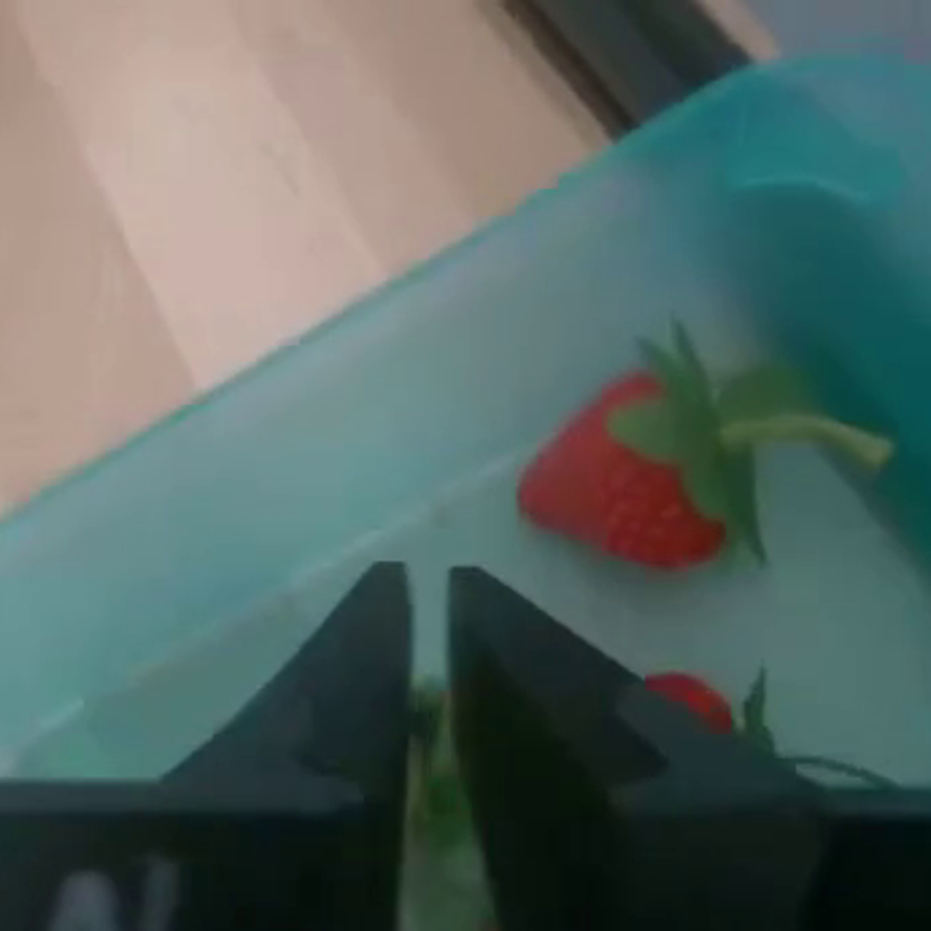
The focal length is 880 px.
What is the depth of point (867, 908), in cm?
3.7
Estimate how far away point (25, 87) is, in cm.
22.6
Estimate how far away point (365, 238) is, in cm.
18.7
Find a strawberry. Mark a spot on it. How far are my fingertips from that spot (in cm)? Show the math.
Where the fingertips would meet: at (425, 631), depth ≈ 10.9 cm
Strawberry: at (640, 481), depth ≈ 13.3 cm
Ahead = object depth − fingertip depth = 13.3 − 10.9 = 2.4 cm
Right of the fingertips ≈ 3.5 cm
Down from the fingertips ≈ -1.8 cm
Total distance = √(ahead² + right² + down²) = √(2.4² + 3.5² + (-1.8)²) = 4.6 cm
